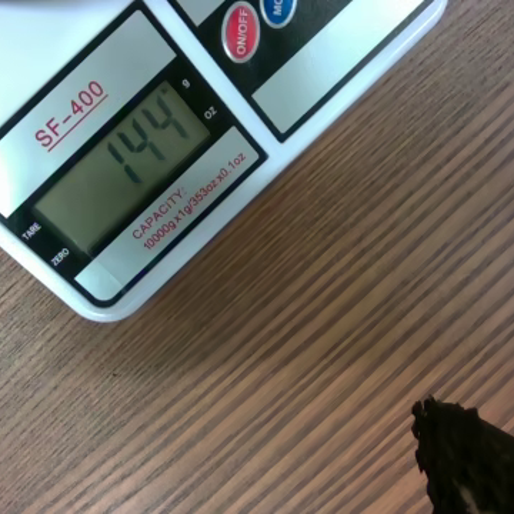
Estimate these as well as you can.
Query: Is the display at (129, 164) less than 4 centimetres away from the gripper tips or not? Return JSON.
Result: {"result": false}
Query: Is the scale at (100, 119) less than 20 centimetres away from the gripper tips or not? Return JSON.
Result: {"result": true}
